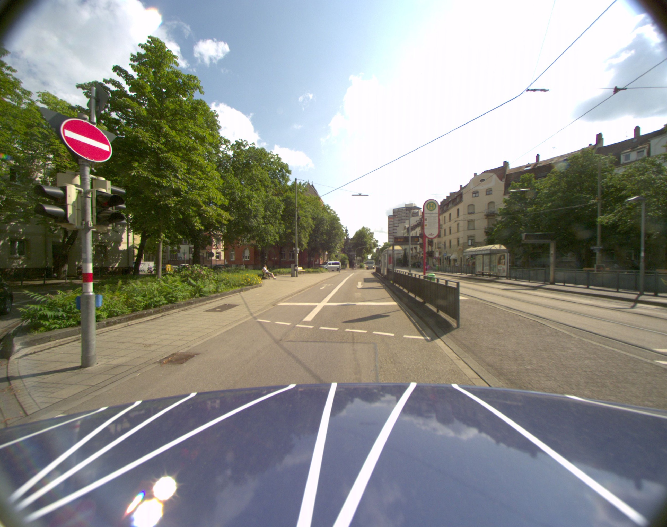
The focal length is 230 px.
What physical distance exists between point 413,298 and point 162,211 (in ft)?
37.4

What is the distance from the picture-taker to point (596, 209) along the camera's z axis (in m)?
21.3

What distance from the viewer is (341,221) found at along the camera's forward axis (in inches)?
1433

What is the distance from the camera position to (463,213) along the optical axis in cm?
5179

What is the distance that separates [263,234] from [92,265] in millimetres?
21745

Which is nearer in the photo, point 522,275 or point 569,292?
point 569,292

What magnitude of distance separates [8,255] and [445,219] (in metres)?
72.6

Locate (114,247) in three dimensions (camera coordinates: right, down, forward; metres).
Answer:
(-25.94, -2.18, 27.62)

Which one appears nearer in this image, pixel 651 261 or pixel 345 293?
pixel 345 293

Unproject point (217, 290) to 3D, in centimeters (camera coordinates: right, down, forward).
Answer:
(-525, 111, 1046)

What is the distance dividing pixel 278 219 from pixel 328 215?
47.9 feet

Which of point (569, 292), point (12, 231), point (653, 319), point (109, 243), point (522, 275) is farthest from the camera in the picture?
point (109, 243)

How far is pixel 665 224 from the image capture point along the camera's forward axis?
1478 cm

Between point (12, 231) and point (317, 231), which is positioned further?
point (317, 231)

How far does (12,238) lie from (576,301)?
37511mm

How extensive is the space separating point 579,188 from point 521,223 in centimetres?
660

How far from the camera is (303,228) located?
95.1ft

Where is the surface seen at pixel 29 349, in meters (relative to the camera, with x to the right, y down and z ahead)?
(-5.52, 1.50, 4.24)

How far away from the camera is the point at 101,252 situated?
26.3 metres

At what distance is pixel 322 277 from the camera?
2517cm

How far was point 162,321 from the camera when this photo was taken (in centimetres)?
689

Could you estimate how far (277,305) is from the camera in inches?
379

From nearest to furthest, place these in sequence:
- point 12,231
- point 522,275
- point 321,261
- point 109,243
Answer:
point 522,275 → point 12,231 → point 109,243 → point 321,261
